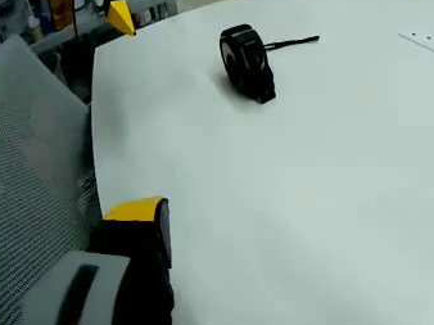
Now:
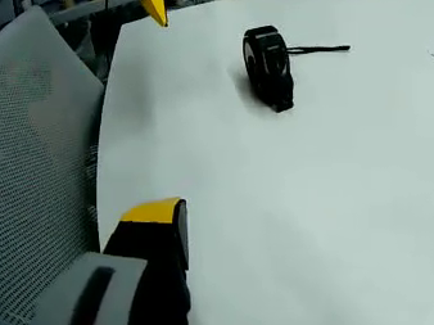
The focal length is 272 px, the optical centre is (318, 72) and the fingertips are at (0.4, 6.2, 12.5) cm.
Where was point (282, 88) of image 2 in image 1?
[263, 81]
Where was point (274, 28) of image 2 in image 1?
[248, 26]
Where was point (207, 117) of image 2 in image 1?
[193, 118]
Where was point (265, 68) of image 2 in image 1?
[245, 63]
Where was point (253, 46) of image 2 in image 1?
[231, 45]
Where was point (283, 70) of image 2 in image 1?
[261, 63]
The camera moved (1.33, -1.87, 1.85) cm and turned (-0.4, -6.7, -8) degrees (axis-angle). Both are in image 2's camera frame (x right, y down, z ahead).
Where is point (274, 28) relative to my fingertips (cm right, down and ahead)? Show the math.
Match in image 1: (248, 26)
Lens distortion: too large to triangulate
Estimated depth ≈ 35.1 cm
Right of the camera = (x - centre x) * depth / focal length = (274 - 318) * 35.1 / 272 = -5.7 cm
Down from the camera = (y - centre y) * depth / focal length = (28 - 72) * 35.1 / 272 = -5.7 cm
Offset = (right, down, depth) - fingertips = (-5.7, -5.7, 35.1) - (0.4, 6.2, 12.5) = (-6.1, -11.9, 22.6) cm
Between the fingers? no
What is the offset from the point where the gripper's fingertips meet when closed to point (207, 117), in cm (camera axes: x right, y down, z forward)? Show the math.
Match in image 1: (193, 118)
Lens distortion: too large to triangulate
Estimated depth ≈ 32.4 cm
Right of the camera ≈ -14.2 cm
Down from the camera ≈ 5.8 cm
Offset = (right, down, depth) - fingertips = (-14.2, 5.8, 32.4) - (0.4, 6.2, 12.5) = (-14.6, -0.4, 19.9) cm
Between the fingers? no
